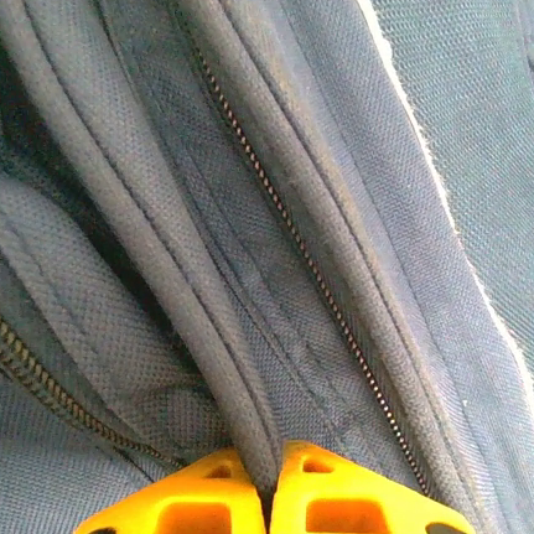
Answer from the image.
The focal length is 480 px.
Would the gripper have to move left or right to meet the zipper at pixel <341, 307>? right
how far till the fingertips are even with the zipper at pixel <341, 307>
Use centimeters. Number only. 1.0
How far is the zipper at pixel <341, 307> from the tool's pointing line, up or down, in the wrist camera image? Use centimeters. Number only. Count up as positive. 3.0
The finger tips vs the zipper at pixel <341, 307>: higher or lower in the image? lower
